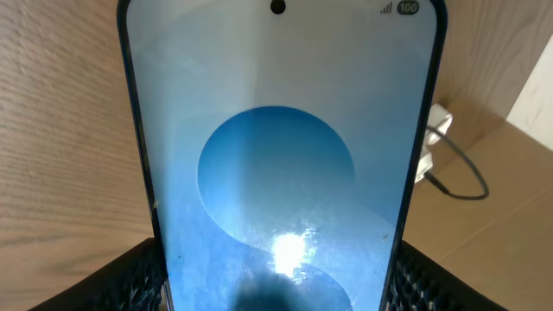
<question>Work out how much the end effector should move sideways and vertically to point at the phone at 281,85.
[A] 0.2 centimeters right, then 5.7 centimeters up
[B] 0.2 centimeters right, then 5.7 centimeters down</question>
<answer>A</answer>
